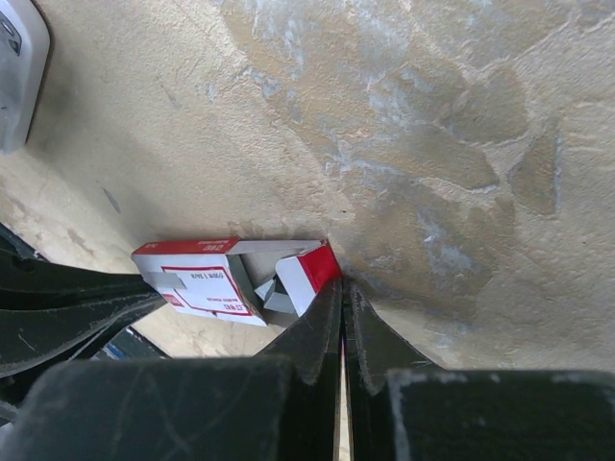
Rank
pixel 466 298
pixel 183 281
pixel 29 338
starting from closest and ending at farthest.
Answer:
pixel 466 298, pixel 29 338, pixel 183 281

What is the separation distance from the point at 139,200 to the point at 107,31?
0.076 m

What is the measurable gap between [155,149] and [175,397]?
0.488 ft

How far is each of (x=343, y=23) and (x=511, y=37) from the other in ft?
0.123

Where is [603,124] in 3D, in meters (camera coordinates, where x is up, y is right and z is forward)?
(0.021, 0.058, 0.076)

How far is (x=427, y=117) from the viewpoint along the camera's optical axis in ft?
0.317

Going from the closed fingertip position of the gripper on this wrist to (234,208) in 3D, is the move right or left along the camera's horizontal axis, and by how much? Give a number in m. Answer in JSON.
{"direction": "left", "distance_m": 0.039}

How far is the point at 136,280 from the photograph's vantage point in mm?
206

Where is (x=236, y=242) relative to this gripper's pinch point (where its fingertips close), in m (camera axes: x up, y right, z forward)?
(0.023, -0.040, 0.020)

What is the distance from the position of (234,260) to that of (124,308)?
0.063 meters

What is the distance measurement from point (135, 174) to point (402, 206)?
4.85 inches

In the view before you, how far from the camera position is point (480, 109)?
0.089 metres

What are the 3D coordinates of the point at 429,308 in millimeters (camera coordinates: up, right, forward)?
(-26, 40, 134)

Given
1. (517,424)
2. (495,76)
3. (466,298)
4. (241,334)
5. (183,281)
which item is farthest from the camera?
(241,334)

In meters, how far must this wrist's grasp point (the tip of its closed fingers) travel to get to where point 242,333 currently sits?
0.092

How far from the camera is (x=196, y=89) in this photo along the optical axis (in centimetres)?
13.5

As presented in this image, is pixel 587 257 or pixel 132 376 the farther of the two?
pixel 587 257

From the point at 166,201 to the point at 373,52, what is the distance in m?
0.120

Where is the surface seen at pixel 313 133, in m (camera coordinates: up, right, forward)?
(0.028, 0.002, 0.119)

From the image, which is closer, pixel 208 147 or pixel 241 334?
pixel 208 147

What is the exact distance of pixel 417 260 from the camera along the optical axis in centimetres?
12.4

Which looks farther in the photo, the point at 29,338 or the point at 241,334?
the point at 241,334

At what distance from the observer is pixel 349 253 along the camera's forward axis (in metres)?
0.139

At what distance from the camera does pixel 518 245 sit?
4.01 inches

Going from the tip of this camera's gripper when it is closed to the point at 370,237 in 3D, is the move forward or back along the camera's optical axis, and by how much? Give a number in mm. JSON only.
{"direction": "back", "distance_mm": 18}

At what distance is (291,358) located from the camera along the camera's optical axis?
0.259 feet

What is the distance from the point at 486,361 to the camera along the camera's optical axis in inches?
5.21
